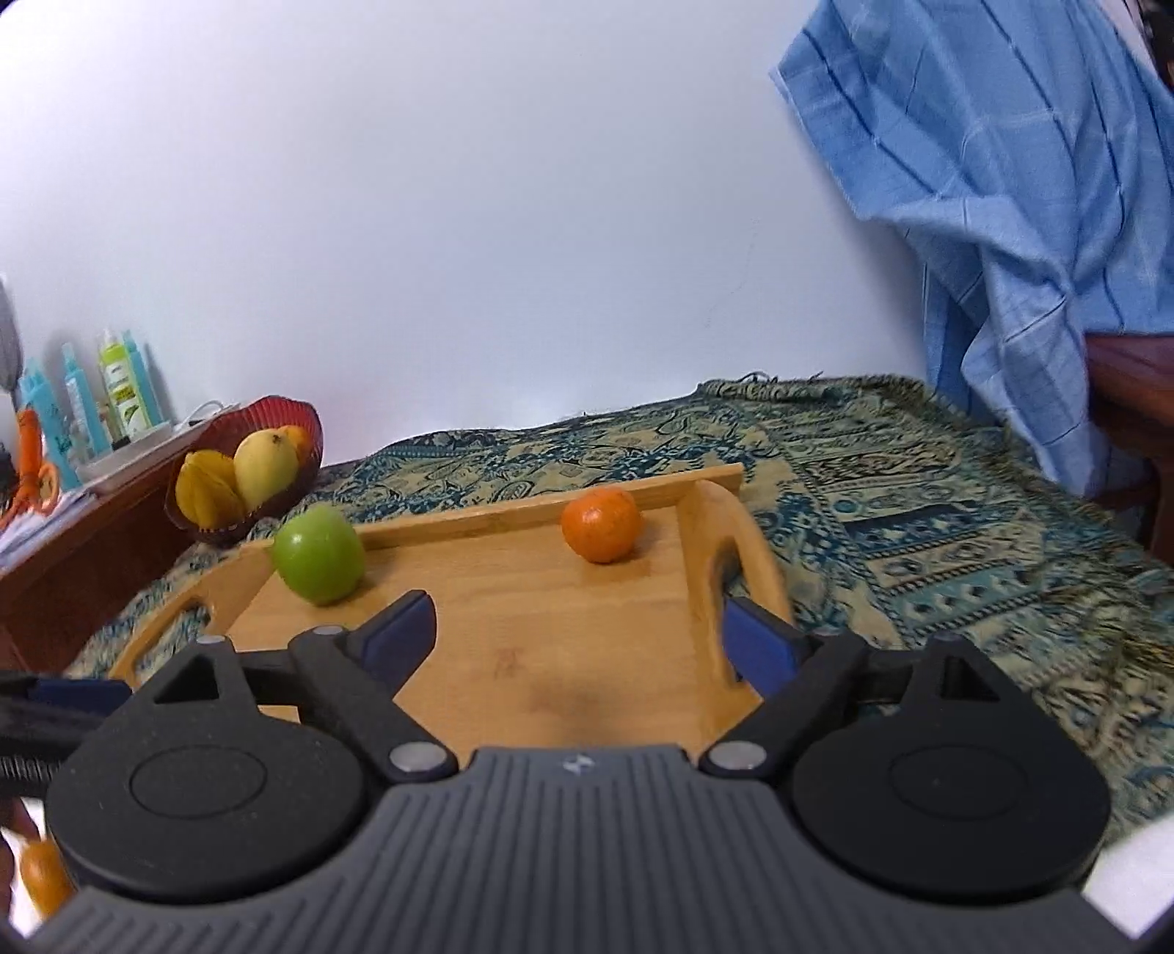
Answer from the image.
A vertical partition drawn in the image halfway between the orange at x=602, y=525 and the apple splits the picture in two. Which part holds the apple: right or left?
left

If the image were rotated 180 degrees in its own plane, which side of the orange at x=602, y=525 would the apple be on, left or right?
right

